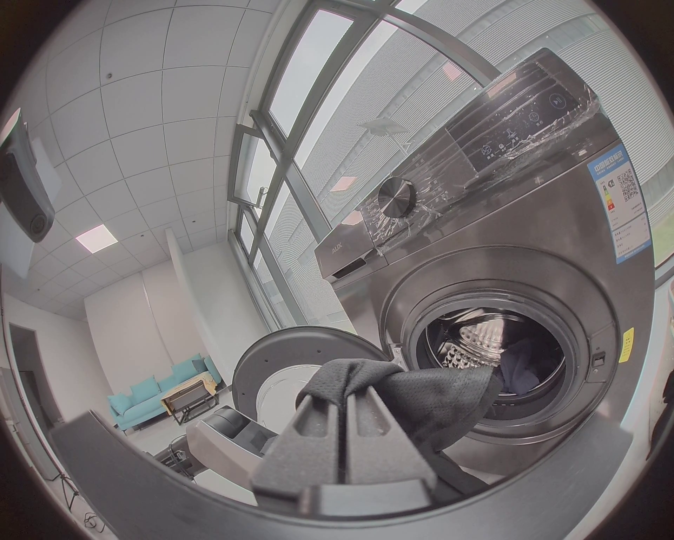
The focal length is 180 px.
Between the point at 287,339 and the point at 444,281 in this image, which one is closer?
the point at 444,281

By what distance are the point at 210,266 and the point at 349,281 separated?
4.118 metres

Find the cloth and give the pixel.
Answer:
(435,400)

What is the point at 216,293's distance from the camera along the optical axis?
3.323m

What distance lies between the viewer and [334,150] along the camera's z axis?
1266mm

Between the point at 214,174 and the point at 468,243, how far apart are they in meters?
3.041

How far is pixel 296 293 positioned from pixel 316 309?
0.518 m

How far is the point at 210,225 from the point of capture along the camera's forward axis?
3.091 meters

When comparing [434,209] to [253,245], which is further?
[253,245]

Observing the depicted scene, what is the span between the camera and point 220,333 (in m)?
3.076

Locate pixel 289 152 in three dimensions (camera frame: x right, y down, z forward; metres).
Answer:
(-0.471, -1.137, 1.548)

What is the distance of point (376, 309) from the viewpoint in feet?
1.258

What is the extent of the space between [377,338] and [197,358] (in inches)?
150.18

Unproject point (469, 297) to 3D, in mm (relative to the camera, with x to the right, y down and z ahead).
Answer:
(187, 40, 224)

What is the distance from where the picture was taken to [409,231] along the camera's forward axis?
251 millimetres

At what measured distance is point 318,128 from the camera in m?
1.267

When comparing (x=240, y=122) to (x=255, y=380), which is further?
(x=240, y=122)

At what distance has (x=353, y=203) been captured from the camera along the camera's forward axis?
1332 mm
